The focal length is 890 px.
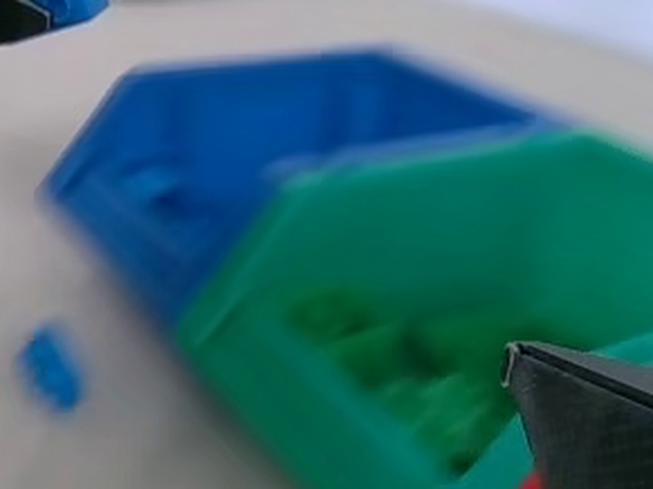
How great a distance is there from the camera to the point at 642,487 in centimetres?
8.1

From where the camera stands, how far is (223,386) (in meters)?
0.26

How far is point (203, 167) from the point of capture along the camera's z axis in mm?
392

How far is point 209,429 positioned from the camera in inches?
11.13

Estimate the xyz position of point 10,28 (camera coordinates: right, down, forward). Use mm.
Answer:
(-103, -71, 280)

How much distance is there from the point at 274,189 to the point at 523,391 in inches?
7.22

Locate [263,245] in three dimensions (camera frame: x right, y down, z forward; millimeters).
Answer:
(-20, 0, 275)

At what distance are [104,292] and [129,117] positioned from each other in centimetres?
7.3

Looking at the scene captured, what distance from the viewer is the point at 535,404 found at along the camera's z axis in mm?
102

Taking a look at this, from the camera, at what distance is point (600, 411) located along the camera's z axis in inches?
3.47

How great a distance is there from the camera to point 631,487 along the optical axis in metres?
0.08

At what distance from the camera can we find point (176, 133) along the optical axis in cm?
37.9

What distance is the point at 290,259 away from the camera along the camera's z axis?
11.11 inches

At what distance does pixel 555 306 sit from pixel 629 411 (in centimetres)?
27.7

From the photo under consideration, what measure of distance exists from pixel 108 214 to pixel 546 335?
0.549 feet

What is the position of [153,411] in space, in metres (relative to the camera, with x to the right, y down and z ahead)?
(-0.057, 0.055, 0.287)

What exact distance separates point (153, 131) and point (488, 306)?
0.499 feet

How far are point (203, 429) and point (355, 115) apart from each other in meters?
0.20
